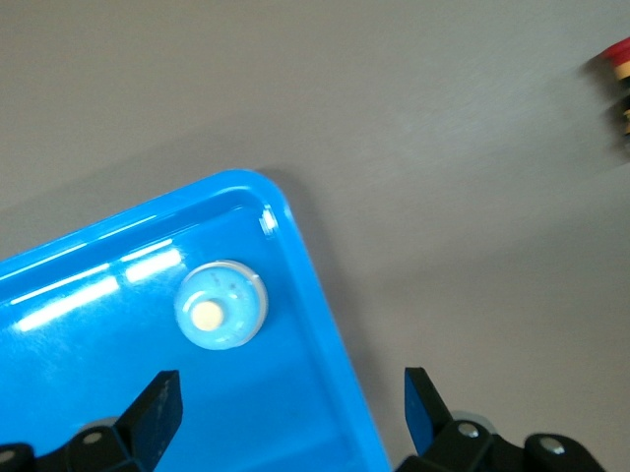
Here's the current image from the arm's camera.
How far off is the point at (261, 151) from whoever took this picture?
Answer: 11 in
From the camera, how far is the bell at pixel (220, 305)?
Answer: 10 in
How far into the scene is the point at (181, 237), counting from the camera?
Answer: 11 in
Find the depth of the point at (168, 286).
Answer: 12 in
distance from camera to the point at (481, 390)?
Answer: 11 in
